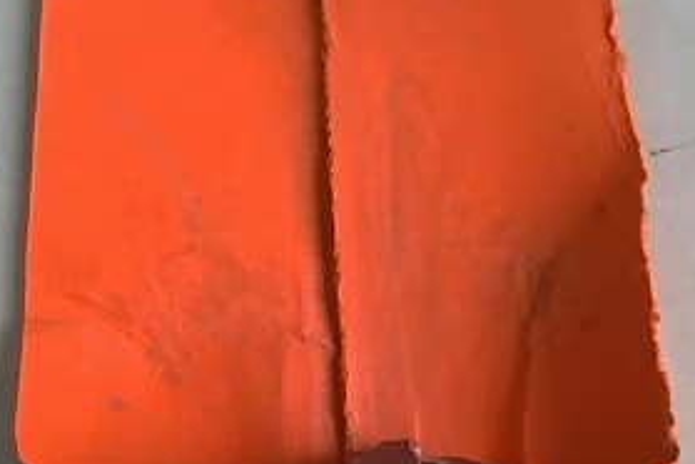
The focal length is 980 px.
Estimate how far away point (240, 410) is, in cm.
10.8
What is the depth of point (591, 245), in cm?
11.6
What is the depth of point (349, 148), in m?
0.120
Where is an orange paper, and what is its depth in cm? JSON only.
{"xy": [337, 203], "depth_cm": 11.8}
